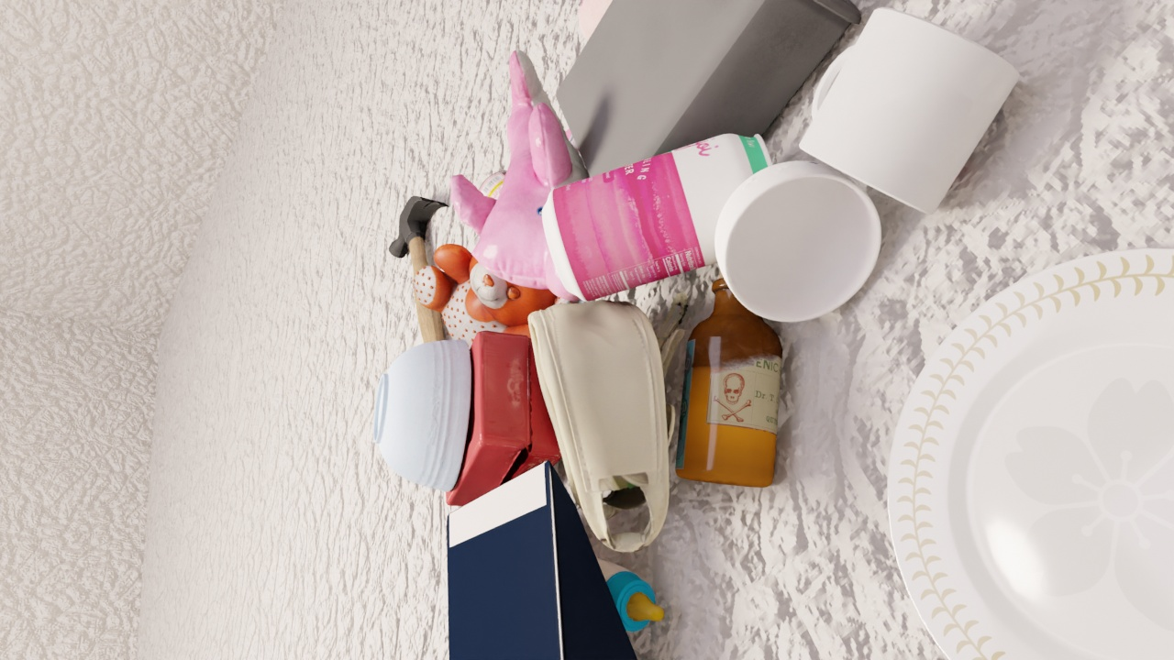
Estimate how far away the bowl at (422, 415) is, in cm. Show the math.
Opposite edges: (436, 340), (418, 485)
Actual size ≈ 14.0 cm
Size in the image = √((436 − 418)² + (485 − 340)²) = 146 px
Focal length ≈ 840 px
Distance from the camera = focal length × actual size ÷ size in the image = 840 × 14.0 ÷ 146 = 80.5 cm
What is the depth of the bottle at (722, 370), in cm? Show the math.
Opposite edges: (722, 278), (701, 481)
Actual size ≈ 14.5 cm
Size in the image = √((722 − 701)² + (481 − 278)²) = 204 px
Distance from the camera = focal length × actual size ÷ size in the image = 840 × 14.5 ÷ 204 = 59.7 cm
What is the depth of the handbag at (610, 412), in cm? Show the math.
Opposite edges: (583, 302), (637, 551)
Actual size ≈ 19.3 cm
Size in the image = √((637 − 583)² + (551 − 302)²) = 255 px
Distance from the camera = focal length × actual size ÷ size in the image = 840 × 19.3 ÷ 255 = 63.6 cm
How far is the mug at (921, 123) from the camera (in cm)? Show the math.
Opposite edges: (948, 30), (866, 185)
Actual size ≈ 10.8 cm
Size in the image = √((948 − 866)² + (185 − 30)²) = 175 px
Distance from the camera = focal length × actual size ÷ size in the image = 840 × 10.8 ÷ 175 = 51.8 cm
